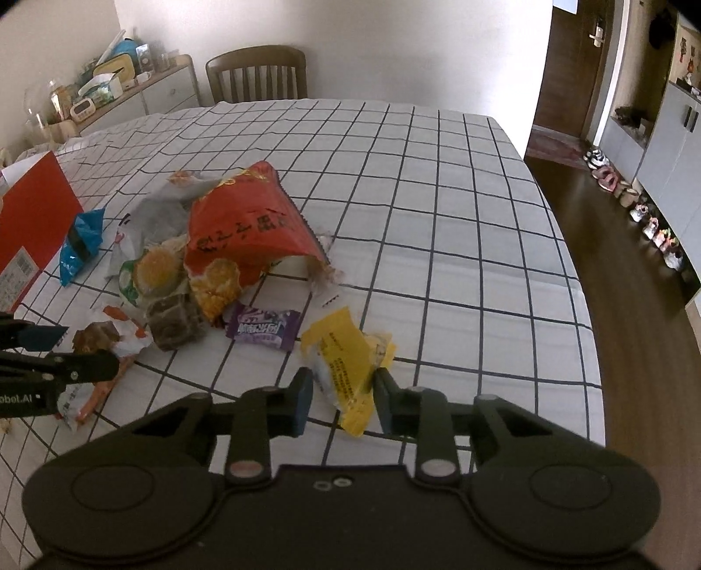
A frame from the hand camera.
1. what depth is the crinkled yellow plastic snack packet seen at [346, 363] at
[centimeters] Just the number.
12.8
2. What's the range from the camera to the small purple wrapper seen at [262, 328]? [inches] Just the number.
7.6
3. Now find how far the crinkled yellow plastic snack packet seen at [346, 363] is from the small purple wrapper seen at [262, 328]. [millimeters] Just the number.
83
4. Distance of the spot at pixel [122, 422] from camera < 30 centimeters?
yes
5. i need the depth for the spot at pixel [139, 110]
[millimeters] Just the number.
774
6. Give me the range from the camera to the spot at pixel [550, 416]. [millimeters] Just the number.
154
